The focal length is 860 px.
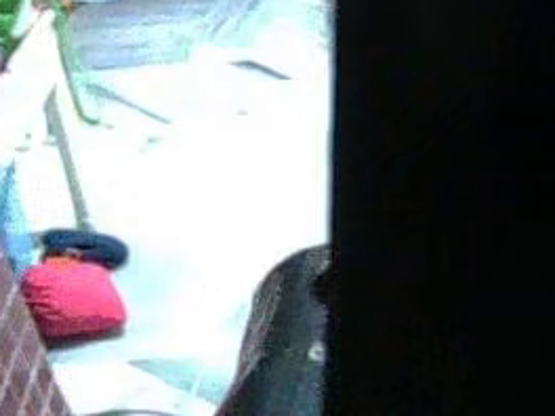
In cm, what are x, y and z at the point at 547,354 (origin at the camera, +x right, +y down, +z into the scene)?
(1.7, 0.9, 5.1)

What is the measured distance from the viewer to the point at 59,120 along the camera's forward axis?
4.193 ft

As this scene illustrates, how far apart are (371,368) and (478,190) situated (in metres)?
0.013

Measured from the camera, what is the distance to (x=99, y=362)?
115.7cm

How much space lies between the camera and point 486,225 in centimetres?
5.0

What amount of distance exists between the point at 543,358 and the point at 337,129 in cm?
1.9

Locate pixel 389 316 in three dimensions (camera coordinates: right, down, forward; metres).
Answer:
(0.007, 0.007, 0.053)

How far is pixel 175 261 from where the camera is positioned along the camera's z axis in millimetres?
1320

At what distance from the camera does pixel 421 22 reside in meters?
0.049

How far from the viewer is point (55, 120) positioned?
1277mm

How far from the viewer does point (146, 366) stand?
44.95 inches

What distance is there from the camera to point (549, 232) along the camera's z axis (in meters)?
0.050

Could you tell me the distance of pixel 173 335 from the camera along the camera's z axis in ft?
3.890

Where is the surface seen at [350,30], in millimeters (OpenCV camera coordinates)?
(4, -10, 50)
